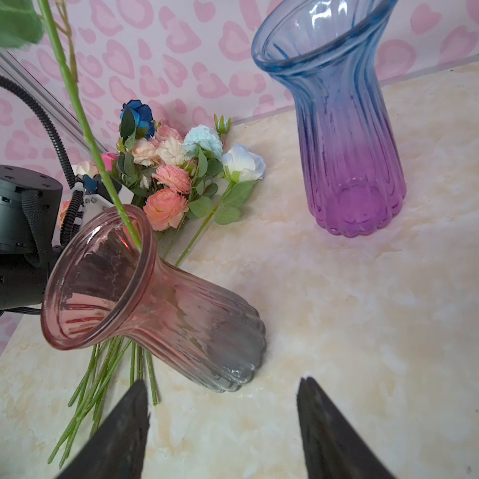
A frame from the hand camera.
**Question:** How far must the end effector travel sideways and vertically to aim directly at the green stem near (49, 24)?
**Answer:** left by 8.4 centimeters; up by 11.8 centimeters

**Question:** How far apart are the fingertips and the pink vase near (206, 350)?
**Answer:** 15.5 centimeters

**Question:** How far ahead of the fingertips is the green stem near (49, 24), measured along the gripper's pointing direction?
**Answer:** 10.4 centimeters

**Question:** Is the peach-pink rose near (166, 206) less than 70 centimeters from the gripper's fingertips? Reply YES or NO.
**Answer:** YES

